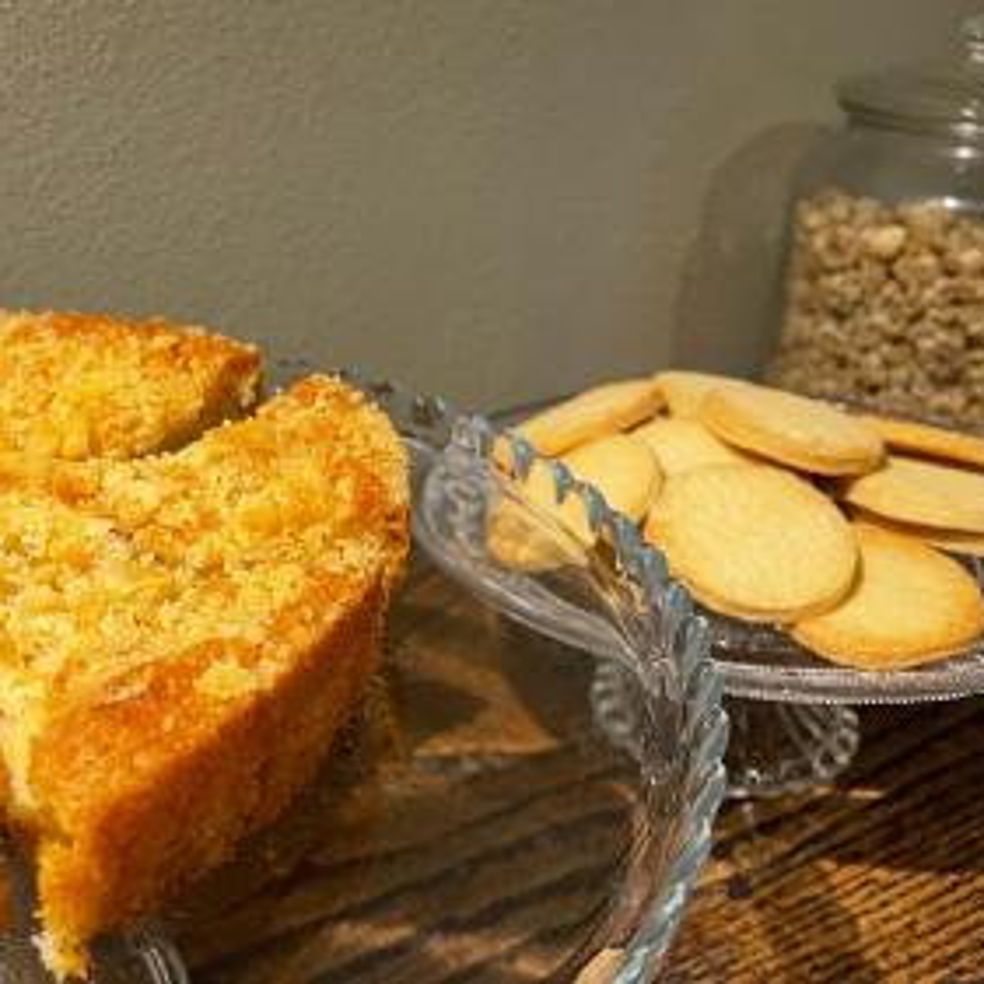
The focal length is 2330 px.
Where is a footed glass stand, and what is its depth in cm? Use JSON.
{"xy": [758, 737], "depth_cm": 71.7}
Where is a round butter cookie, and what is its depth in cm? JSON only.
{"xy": [754, 541], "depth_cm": 69.1}
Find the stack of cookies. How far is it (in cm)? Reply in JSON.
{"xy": [789, 513], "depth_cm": 70.2}
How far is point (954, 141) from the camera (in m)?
0.822
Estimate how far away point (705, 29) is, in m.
0.829
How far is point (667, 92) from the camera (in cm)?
83.3
